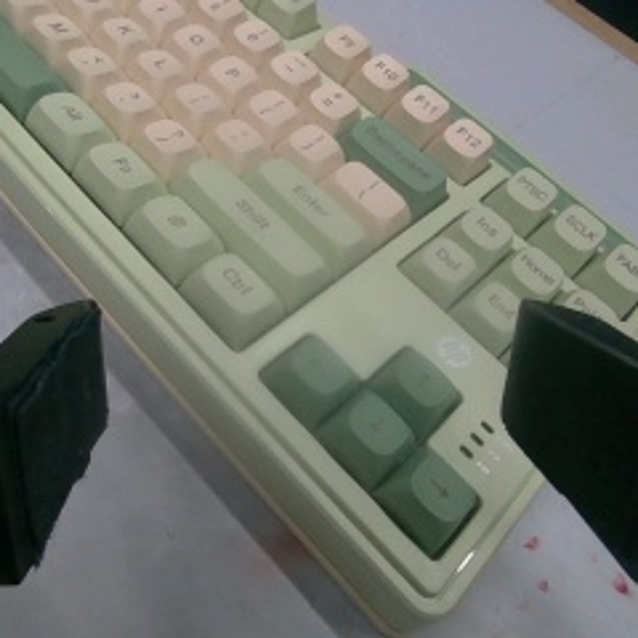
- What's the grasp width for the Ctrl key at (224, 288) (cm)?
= 2.2
